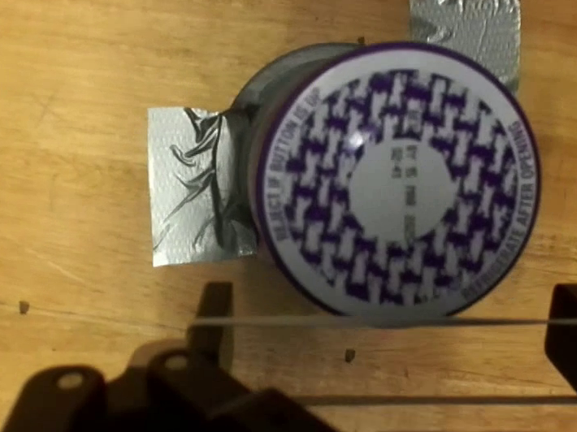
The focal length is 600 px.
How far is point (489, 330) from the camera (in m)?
0.283
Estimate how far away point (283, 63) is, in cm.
26.1
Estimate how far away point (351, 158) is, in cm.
13.5
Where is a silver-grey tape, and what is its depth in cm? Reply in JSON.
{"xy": [202, 231], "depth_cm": 27.1}
